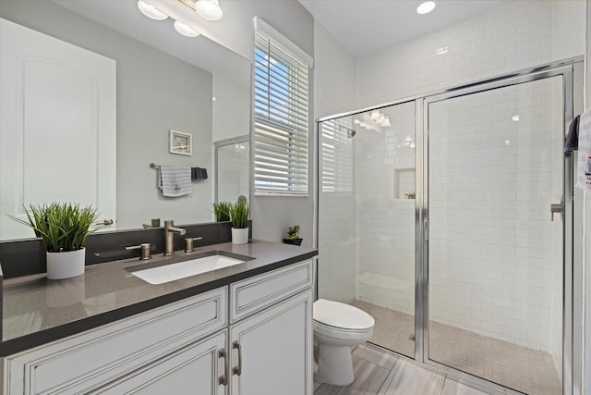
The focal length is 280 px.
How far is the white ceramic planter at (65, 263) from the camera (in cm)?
94.3
